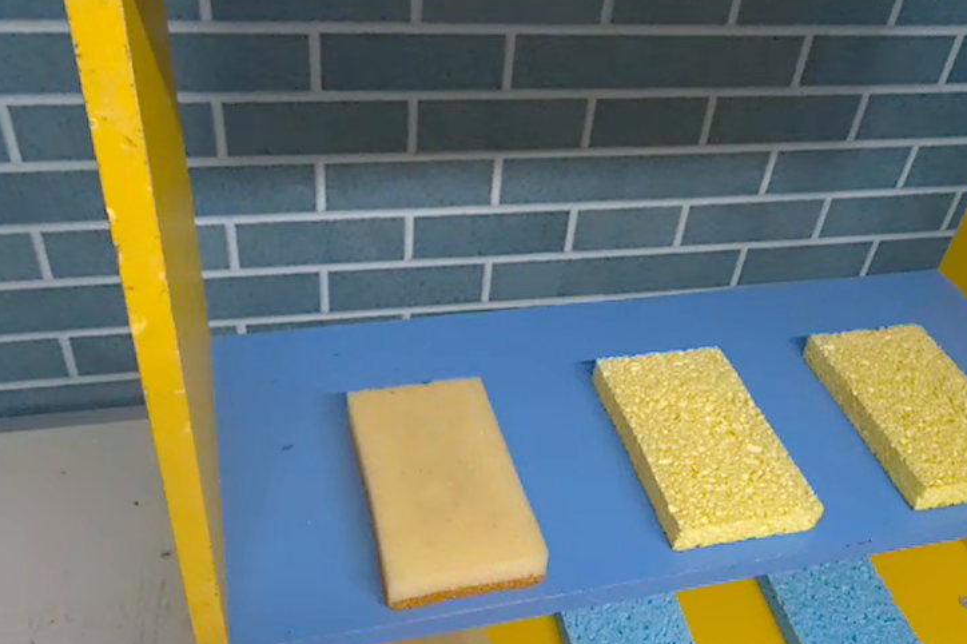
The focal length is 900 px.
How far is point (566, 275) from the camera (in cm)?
71.6
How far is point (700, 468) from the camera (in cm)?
44.3
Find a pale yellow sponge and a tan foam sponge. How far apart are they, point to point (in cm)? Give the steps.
Pale yellow sponge: at (721, 480), depth ≈ 43.9 cm
Tan foam sponge: at (454, 519), depth ≈ 40.0 cm
Offset across the image ≈ 12.9 cm
Depth offset = 43.9 - 40.0 = 3.9 cm
Total distance = √(offset across the image² + depth offset²) = √(12.9² + 3.9²) = 13.5 cm
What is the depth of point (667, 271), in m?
0.738
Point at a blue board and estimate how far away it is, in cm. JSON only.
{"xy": [303, 552], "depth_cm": 40.6}
